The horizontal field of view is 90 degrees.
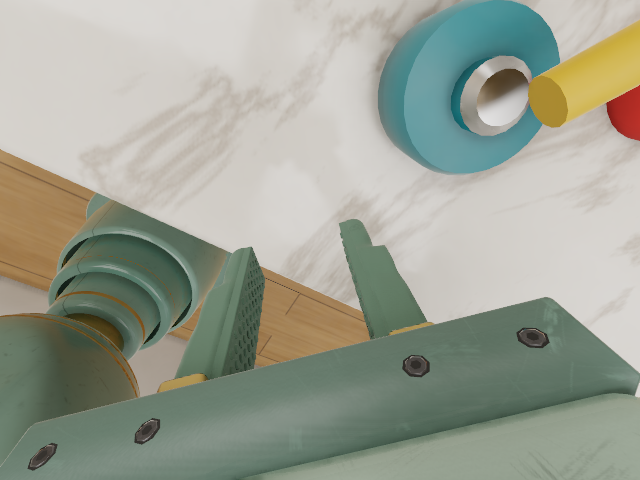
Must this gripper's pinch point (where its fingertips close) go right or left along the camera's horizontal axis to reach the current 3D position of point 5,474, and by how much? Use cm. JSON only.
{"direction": "left", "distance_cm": 4.8}

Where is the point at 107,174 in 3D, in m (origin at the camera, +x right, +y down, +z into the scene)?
(-0.161, -0.049, 0.242)

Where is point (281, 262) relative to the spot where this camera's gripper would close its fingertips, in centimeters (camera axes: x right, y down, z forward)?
(-2.5, 1.4, 13.4)

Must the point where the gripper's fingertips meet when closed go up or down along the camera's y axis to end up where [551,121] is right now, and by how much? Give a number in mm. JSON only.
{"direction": "up", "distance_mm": 58}

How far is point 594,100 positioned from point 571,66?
1.7 cm

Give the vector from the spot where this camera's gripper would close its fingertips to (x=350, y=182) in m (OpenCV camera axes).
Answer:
(0.034, -0.052, 0.106)

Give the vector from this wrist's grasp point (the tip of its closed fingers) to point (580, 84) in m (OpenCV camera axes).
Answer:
(0.112, -0.067, -0.026)

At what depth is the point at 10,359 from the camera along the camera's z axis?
0.357 metres

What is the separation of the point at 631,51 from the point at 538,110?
0.033 meters

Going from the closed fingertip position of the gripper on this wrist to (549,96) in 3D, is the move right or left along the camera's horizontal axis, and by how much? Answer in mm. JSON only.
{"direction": "right", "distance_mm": 106}

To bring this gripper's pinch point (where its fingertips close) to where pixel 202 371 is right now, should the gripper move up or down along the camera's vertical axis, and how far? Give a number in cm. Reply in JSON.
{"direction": "down", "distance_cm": 2.9}

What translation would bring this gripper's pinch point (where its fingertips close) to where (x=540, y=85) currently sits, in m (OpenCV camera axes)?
(0.104, -0.072, -0.015)

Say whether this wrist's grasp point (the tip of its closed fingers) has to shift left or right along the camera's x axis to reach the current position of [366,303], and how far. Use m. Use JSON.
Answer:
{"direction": "right", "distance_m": 0.023}

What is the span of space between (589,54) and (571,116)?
0.078 ft

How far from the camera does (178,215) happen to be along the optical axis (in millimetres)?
260

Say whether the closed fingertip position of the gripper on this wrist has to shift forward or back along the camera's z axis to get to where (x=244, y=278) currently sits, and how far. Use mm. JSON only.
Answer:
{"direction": "back", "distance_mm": 28}

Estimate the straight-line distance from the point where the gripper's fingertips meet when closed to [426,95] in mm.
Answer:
117

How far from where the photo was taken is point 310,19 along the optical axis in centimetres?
20.7

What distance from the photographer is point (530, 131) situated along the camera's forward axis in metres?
0.198

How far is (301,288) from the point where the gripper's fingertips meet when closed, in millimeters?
1292
